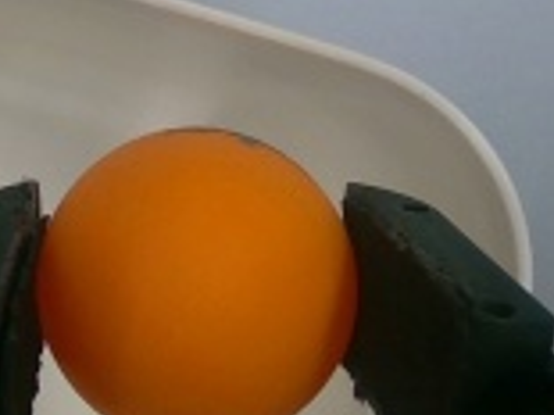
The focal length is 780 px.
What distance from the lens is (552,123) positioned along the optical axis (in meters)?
0.274

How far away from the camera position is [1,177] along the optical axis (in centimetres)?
26.4

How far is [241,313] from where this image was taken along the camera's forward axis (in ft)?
0.253

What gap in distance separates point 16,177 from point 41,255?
19.3cm

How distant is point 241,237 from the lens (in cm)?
7.8

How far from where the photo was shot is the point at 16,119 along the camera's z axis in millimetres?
262

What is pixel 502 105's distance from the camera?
0.896ft

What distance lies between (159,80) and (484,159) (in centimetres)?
16.0

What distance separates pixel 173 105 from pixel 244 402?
19.5cm

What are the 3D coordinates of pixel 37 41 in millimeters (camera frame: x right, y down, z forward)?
(-83, -58, 259)

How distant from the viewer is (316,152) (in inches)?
10.41

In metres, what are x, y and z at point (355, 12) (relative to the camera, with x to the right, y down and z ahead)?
(0.025, -0.065, 0.268)

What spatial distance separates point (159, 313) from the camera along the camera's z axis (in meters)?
0.076

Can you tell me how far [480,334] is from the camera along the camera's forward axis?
0.068m

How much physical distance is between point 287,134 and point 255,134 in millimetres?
11

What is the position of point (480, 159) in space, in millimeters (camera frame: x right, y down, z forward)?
(30, -7, 125)

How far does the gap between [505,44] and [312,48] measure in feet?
0.552
